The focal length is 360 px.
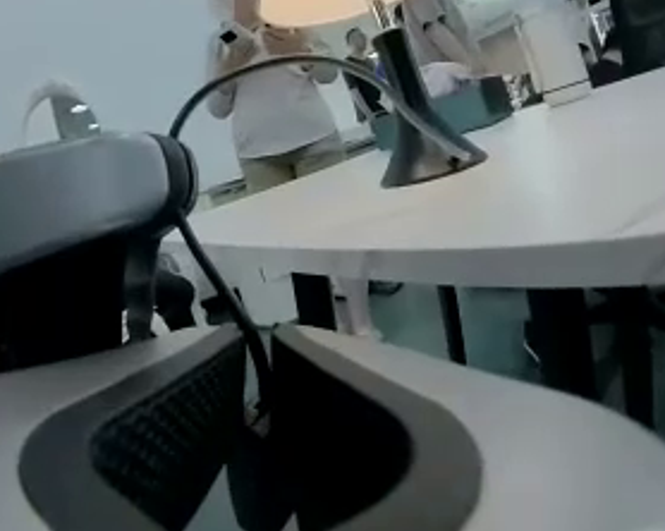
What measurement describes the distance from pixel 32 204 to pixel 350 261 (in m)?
0.130

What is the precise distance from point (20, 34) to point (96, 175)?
2.347 m

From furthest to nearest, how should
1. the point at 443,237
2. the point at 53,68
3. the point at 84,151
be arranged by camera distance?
the point at 53,68 → the point at 443,237 → the point at 84,151

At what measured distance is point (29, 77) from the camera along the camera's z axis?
4.442 feet

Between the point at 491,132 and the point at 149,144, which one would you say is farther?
the point at 491,132

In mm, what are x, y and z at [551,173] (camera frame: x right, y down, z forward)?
(121, -43, 185)

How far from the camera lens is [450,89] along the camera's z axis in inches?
22.72

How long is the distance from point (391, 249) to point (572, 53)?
554mm

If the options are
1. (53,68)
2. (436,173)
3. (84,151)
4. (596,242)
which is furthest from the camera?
(53,68)

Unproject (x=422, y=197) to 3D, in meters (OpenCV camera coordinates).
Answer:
(0.058, -0.041, 0.231)

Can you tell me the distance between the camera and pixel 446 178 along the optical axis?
26.5 centimetres

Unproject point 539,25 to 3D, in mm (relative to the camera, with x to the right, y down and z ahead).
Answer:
(339, -341, 453)

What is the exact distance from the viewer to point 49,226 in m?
0.065

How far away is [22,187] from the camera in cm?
6.1

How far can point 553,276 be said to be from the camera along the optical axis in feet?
0.354

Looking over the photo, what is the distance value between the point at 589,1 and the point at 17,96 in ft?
12.932

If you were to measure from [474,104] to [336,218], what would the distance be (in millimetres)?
441

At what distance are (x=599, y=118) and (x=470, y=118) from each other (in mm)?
295

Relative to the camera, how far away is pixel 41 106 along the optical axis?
1438mm

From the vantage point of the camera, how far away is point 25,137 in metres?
1.426

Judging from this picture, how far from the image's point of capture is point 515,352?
115.9 centimetres

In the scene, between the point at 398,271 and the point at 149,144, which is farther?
the point at 398,271

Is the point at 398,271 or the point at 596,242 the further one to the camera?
the point at 398,271
